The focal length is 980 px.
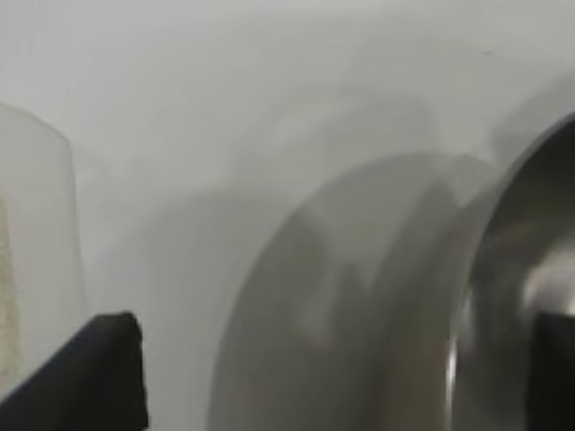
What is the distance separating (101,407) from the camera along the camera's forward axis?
10.3cm

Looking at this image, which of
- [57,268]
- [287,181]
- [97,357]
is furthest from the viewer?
[287,181]

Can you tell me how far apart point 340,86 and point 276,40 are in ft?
0.101

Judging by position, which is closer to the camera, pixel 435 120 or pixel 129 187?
pixel 129 187

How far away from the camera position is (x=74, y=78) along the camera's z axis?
320 mm

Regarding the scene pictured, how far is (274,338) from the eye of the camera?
1.092 feet

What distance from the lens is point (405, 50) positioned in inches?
15.55

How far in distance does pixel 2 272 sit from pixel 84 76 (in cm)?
9.7

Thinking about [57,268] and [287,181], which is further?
[287,181]

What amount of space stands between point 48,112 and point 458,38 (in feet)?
0.600

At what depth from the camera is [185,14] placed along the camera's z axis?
0.347 metres

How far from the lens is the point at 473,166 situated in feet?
1.292

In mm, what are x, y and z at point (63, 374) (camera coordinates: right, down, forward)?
(-23, 16, 103)

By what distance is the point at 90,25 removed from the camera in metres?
0.327

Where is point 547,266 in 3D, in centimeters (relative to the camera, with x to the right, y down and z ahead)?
(8.9, 1.8, 33.3)

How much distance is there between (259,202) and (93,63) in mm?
73

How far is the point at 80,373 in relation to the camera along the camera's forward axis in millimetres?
103

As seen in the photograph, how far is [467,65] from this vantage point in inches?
16.12

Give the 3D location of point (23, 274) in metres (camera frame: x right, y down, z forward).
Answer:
(-0.079, 0.017, 0.301)

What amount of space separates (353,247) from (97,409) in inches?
10.22

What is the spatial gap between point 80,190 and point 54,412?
0.729 ft

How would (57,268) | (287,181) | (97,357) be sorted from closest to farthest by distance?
1. (97,357)
2. (57,268)
3. (287,181)

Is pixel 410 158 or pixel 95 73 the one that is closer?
pixel 95 73
